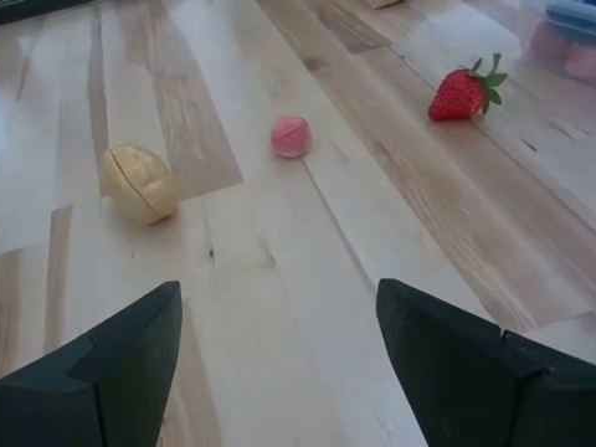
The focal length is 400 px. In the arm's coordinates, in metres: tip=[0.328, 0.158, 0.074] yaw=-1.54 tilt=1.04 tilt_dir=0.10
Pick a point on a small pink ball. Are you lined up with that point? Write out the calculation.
Small pink ball: pixel (292, 135)
Spot straight below the gripper: (291, 397)
Gap right in the picture ≈ 0.014 m
Gap up in the picture ≈ 0.164 m
Picture right, in the arm's axes = (cos(yaw), sin(yaw)) = (cos(-1.54), sin(-1.54)) = (0.031, -1.000)
Picture up, in the arm's axes = (-sin(yaw), cos(yaw)) = (1.000, 0.031)
Move = gap right * picture right + gap up * picture up = 0.014 * (0.031, -1.000) + 0.164 * (1.000, 0.031) = (0.164, -0.009) m
Goal = tip + move = (0.328, 0.158) + (0.164, -0.009) = (0.492, 0.149) m
Distance to move = sqrt(0.164^2 + (-0.009)^2) = 0.164 m
Lined up (within 0.02 m)? 0.164 >= 0.02, so no
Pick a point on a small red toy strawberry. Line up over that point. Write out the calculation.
Small red toy strawberry: pixel (466, 94)
Spot straight below the gripper: (291, 397)
Gap right in the picture ≈ 0.131 m
Gap up in the picture ≈ 0.181 m
Picture right, in the arm's axes = (cos(yaw), sin(yaw)) = (cos(-1.54), sin(-1.54)) = (0.031, -1.000)
Picture up, in the arm's axes = (-sin(yaw), cos(yaw)) = (1.000, 0.031)
Move = gap right * picture right + gap up * picture up = 0.131 * (0.031, -1.000) + 0.181 * (1.000, 0.031) = (0.185, -0.125) m
Goal = tip + move = (0.328, 0.158) + (0.185, -0.125) = (0.513, 0.033) m
Distance to move = sqrt(0.185^2 + (-0.125)^2) = 0.223 m
Already lined up (within 0.02 m)? 0.223 >= 0.02, so no
